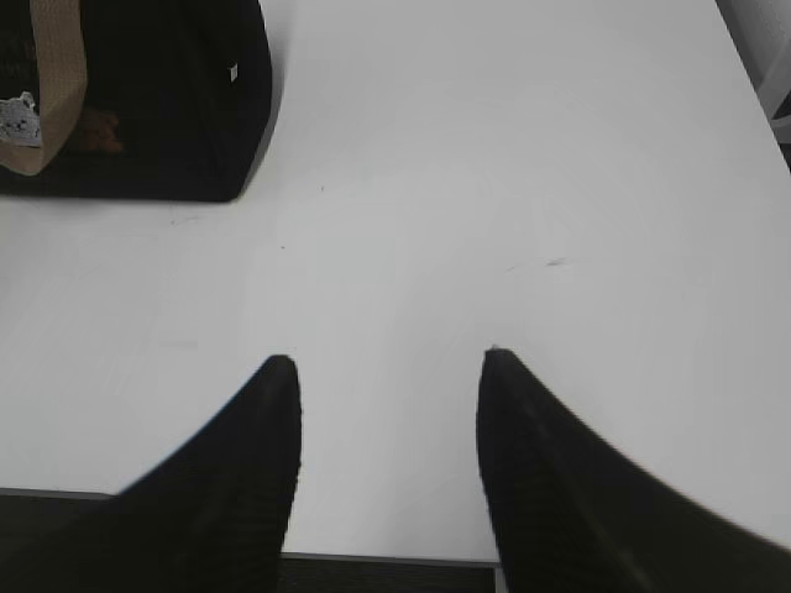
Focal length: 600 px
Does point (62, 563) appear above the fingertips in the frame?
No.
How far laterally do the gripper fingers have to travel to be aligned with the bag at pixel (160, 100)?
5.3 in left.
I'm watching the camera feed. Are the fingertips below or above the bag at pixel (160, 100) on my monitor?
Below.
